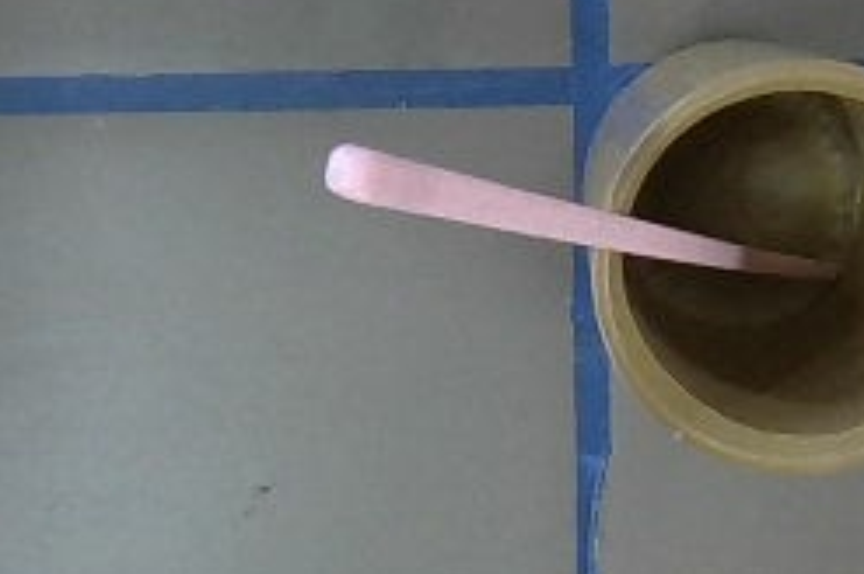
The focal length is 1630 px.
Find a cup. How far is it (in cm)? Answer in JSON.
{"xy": [757, 141], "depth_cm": 42.2}
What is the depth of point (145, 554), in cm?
45.9
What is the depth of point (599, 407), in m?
0.45
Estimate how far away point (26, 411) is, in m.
0.45
